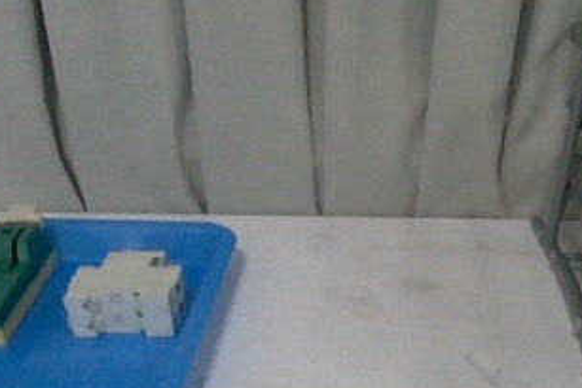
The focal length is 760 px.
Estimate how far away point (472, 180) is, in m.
0.696
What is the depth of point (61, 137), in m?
0.690
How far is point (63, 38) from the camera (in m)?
0.621
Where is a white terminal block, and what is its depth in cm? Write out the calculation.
Location: (129, 292)
Edge pixels: (67, 293), (182, 293)
Span in the image = 182 - 67 = 115 px
True span ≈ 8.2 cm
Distance from the camera = focal length · true span / span in the image = 760 · 8.2 / 115 = 54.2 cm
